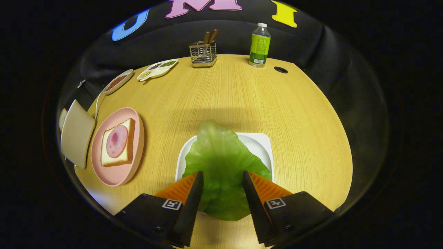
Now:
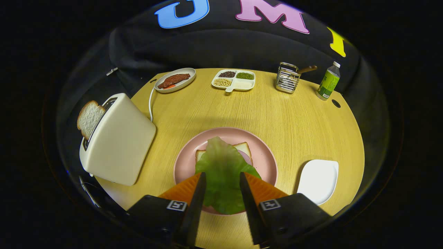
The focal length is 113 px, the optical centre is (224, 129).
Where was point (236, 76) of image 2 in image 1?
[159, 66]
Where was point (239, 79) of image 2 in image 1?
[160, 68]
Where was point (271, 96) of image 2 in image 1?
[181, 74]
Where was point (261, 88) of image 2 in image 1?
[177, 70]
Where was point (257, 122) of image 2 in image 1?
[152, 100]
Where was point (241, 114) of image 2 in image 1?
[143, 97]
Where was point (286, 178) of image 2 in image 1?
[159, 154]
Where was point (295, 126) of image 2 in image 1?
[191, 96]
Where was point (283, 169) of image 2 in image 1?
[158, 144]
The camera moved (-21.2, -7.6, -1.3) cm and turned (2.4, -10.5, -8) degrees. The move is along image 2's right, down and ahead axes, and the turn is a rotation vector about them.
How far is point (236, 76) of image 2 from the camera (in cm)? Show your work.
Same point in image 1: (159, 66)
Lens distortion: too large to triangulate
Depth ≈ 41.4 cm
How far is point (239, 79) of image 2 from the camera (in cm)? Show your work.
Same point in image 1: (160, 68)
Lens distortion: too large to triangulate
Depth ≈ 39.7 cm
